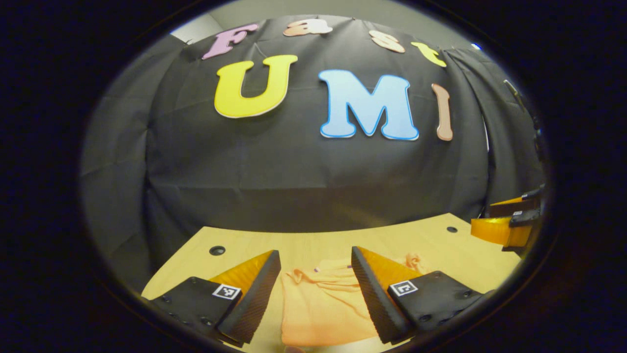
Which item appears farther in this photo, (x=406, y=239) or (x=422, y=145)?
(x=422, y=145)

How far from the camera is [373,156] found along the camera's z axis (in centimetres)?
48.8

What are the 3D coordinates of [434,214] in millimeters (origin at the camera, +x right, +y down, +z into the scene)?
(573, 197, 564)

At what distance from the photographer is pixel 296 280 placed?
282 millimetres

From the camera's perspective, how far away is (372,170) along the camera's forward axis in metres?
0.500

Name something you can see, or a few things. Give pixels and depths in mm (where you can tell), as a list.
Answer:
- wooden table (303, 243): 457 mm
- peach-orange shirt (321, 307)

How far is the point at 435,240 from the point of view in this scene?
379 millimetres

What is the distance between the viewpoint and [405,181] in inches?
20.24

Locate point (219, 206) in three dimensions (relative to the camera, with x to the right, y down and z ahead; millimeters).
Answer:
(-374, 131, 534)

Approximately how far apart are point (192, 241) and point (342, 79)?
2.754 ft

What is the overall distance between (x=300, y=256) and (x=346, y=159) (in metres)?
0.363

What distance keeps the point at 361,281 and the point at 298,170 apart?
44.7cm

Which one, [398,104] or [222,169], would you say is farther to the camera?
[222,169]

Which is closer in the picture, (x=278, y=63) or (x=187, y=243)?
(x=187, y=243)

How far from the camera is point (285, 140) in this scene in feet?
1.653

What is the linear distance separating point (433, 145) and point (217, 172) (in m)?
0.859

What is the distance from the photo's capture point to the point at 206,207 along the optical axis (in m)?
0.534

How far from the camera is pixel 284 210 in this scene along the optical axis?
53.5 cm
